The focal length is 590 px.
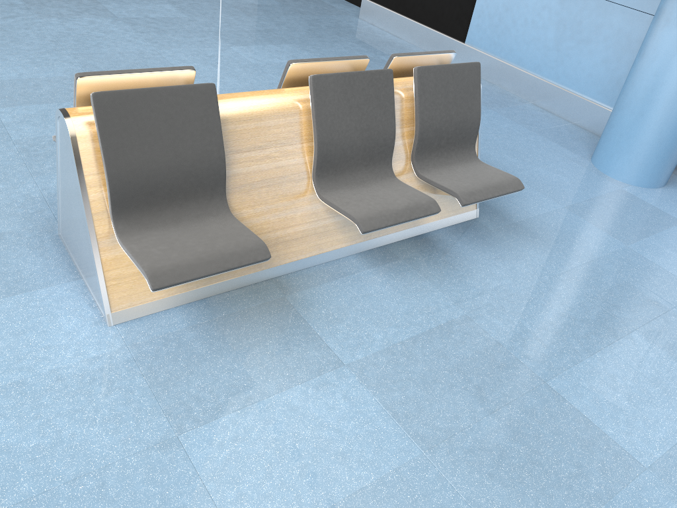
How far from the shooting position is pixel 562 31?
531cm

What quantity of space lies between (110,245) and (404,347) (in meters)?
1.32

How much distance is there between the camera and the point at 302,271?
2.94 metres

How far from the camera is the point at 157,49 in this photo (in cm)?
528

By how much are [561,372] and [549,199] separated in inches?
68.5

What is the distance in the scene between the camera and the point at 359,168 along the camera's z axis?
297 cm

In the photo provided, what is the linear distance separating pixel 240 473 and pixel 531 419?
1181mm

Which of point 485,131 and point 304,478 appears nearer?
point 304,478

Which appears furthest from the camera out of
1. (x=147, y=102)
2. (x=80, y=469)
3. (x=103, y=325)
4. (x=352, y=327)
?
(x=352, y=327)

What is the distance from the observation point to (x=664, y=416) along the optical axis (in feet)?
8.21

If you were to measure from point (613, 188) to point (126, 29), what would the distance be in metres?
4.58

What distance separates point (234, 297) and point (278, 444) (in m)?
0.81

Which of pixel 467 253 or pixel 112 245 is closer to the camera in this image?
pixel 112 245

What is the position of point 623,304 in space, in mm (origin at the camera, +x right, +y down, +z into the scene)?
(1528, 271, 3140)

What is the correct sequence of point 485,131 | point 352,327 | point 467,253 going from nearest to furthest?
point 352,327, point 467,253, point 485,131

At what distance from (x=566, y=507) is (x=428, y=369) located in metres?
0.73

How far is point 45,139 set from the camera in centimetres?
362

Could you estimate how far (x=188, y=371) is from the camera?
230 centimetres

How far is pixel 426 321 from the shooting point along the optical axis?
2771mm

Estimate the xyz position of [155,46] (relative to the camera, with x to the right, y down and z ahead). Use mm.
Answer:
(-1668, -1891, 5349)

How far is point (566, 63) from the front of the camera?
536 centimetres

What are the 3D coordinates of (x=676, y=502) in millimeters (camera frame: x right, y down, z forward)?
(1239, 911, 2152)

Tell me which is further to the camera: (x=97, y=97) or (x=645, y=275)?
(x=645, y=275)
